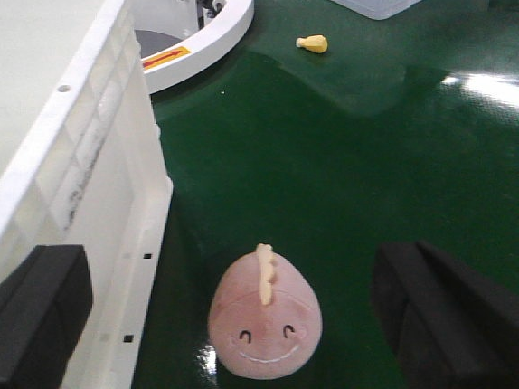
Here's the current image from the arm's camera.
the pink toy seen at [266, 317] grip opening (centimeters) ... 8.0
